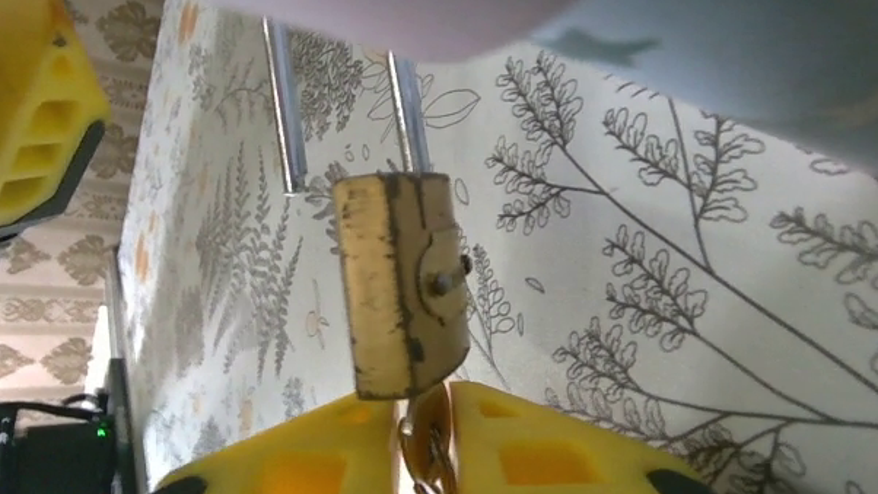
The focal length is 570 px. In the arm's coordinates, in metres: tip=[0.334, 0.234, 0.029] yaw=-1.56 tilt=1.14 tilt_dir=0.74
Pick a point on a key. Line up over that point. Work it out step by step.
Key: at (428, 465)
Spot straight below the gripper: (509, 406)
Error right in the picture ≈ 0.007 m, ignoring height (the point only appears left of the landing spot because of the viewpoint)
Error up in the picture ≈ -0.007 m
Picture right, in the arm's axes = (cos(yaw), sin(yaw)) = (cos(-1.56), sin(-1.56)) = (0.011, -1.000)
Picture up, in the arm's axes = (-sin(yaw), cos(yaw)) = (1.000, 0.011)
Move = error right × picture right + error up × picture up = 0.007 × (0.011, -1.000) + (-0.007) × (1.000, 0.011) = (-0.007, -0.007) m
Goal = tip + move = (0.334, 0.234) + (-0.007, -0.007) = (0.327, 0.227) m
Distance to move = √((-0.007)² + (-0.007)²) = 0.010 m
Lined up before moving (within 0.02 m)? 0.010 < 0.02, so yes
